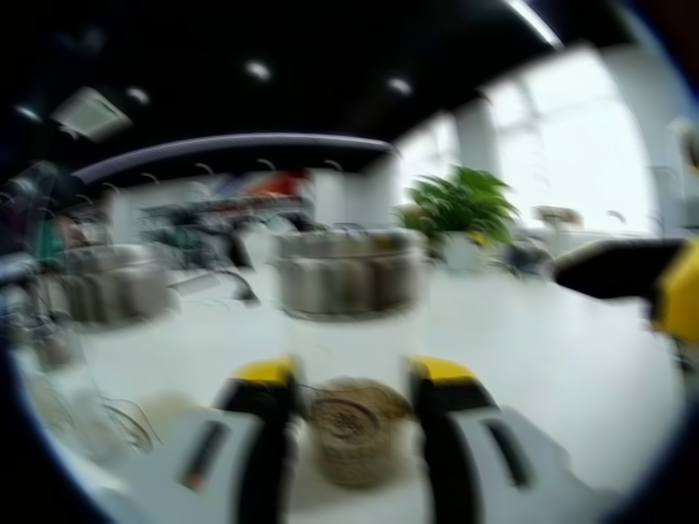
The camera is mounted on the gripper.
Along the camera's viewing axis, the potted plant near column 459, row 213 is 66.0 cm out.
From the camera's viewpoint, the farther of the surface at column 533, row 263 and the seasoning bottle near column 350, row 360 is the surface at column 533, row 263.
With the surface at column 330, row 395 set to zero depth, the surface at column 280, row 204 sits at 477.2 cm.
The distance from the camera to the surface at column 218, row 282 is 64.5 cm.
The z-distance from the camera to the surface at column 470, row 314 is 32.5 cm.
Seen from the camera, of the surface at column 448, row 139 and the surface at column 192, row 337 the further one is the surface at column 448, row 139.
